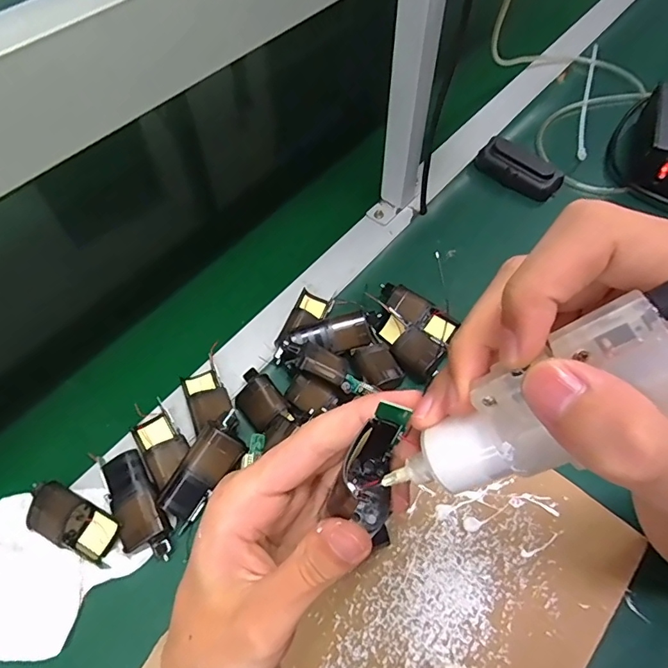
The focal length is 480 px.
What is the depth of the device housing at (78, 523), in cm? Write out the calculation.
Edge pixels: (32, 494), (115, 543)
True size ≈ 7.7 cm
Size in the image = √((115 - 32)² + (543 - 494)²) = 96 px
Distance from the camera = focal length × true size / size in the image = 480 × 7.7 / 96 = 38.5 cm
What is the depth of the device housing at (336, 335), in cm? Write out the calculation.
Edge pixels: (290, 344), (367, 319)
True size ≈ 7.9 cm
Size in the image = √((367 - 290)² + (344 - 319)²) = 81 px
Distance from the camera = focal length × true size / size in the image = 480 × 7.9 / 81 = 46.8 cm
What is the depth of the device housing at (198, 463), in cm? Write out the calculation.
Edge pixels: (234, 411), (159, 506)
True size ≈ 9.8 cm
Size in the image = √((234 - 159)² + (506 - 411)²) = 121 px
Distance from the camera = focal length × true size / size in the image = 480 × 9.8 / 121 = 38.9 cm
